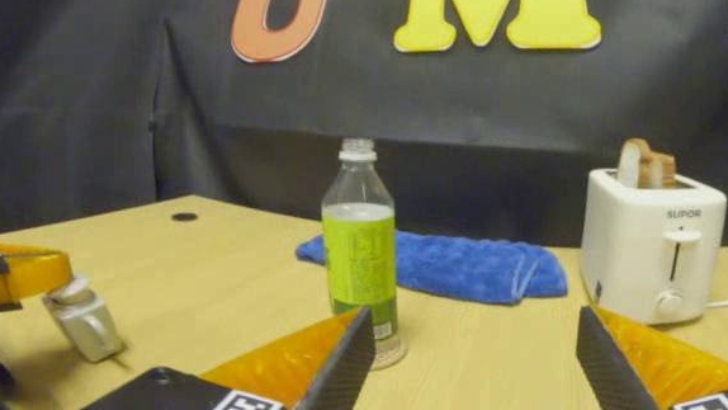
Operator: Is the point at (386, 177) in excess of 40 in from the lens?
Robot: Nope.
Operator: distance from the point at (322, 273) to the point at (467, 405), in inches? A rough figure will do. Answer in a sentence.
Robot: From the point at (322, 273) to the point at (467, 405) it is 12 in.
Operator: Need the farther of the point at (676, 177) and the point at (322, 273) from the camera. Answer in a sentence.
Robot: Of the point at (676, 177) and the point at (322, 273), the one with the larger depth is the point at (322, 273).
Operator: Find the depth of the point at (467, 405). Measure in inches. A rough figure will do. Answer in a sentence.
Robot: From where the picture was taken, the point at (467, 405) is about 11 in away.
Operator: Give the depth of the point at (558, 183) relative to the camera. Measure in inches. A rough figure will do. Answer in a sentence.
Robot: Seen from the camera, the point at (558, 183) lies at a depth of 22 in.
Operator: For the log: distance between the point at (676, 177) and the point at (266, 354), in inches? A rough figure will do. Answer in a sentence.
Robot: In the real scene, the point at (676, 177) and the point at (266, 354) are separated by 18 in, point to point.
